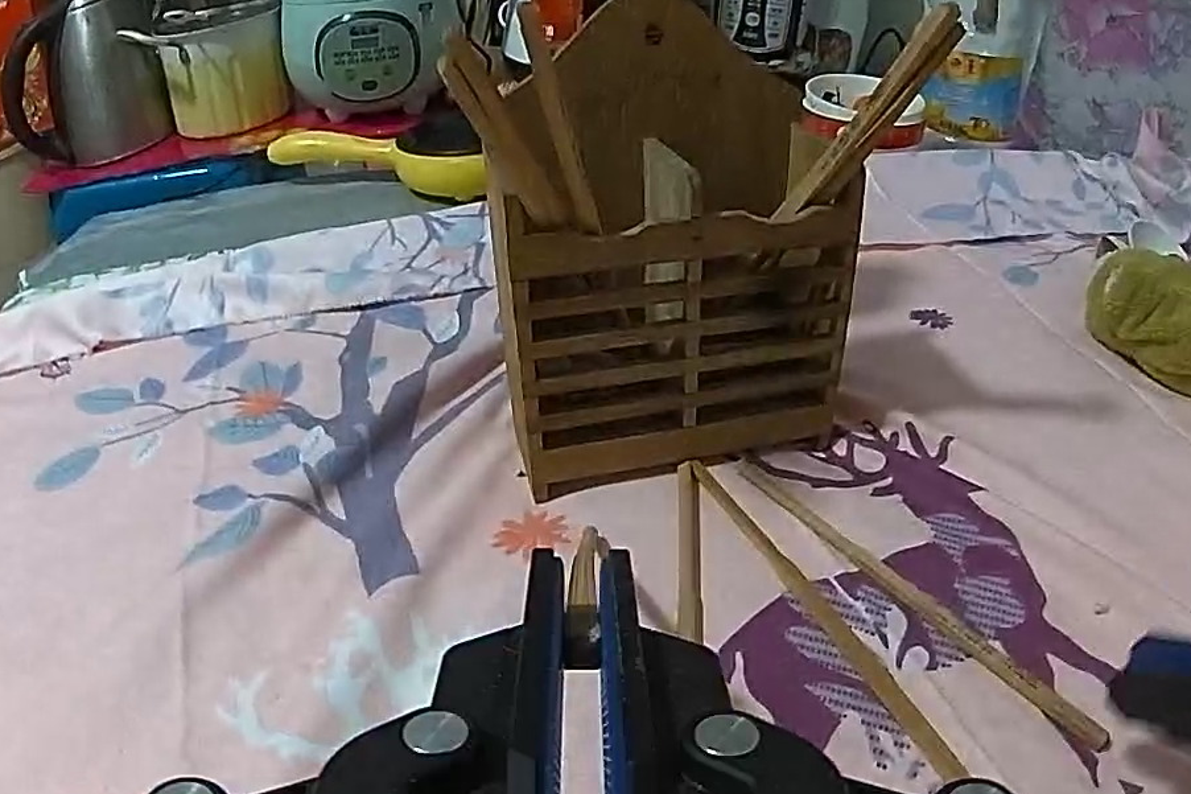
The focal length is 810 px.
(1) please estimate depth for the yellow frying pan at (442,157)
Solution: 65.2 centimetres
